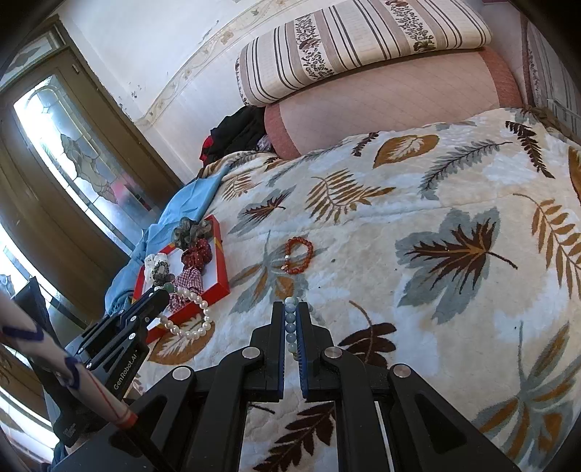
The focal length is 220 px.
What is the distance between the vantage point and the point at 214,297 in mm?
337

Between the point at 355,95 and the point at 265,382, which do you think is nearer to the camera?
the point at 265,382

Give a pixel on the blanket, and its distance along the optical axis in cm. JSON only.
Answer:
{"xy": [417, 225], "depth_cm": 24.4}

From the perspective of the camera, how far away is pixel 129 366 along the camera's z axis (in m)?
0.110

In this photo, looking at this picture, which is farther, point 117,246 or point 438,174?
point 117,246

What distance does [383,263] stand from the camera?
0.240 metres

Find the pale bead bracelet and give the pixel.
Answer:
[291, 320]

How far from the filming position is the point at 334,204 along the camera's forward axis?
362mm

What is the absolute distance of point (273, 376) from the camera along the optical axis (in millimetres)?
67

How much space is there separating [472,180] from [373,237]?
0.603 ft

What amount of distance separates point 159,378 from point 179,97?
4.060 ft

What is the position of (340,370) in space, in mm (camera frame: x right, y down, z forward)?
(18, 39, 64)

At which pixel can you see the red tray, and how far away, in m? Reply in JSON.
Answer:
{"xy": [217, 254], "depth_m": 0.393}

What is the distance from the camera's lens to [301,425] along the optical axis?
0.513ft

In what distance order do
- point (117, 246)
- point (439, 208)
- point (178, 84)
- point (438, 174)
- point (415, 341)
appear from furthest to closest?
point (117, 246) → point (178, 84) → point (438, 174) → point (439, 208) → point (415, 341)

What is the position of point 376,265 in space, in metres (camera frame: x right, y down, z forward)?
(0.103, 0.017, 0.244)

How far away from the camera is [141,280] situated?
0.501 metres

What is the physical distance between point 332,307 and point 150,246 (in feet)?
2.075

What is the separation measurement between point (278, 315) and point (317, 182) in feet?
1.227

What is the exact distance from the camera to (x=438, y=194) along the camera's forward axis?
0.252 metres
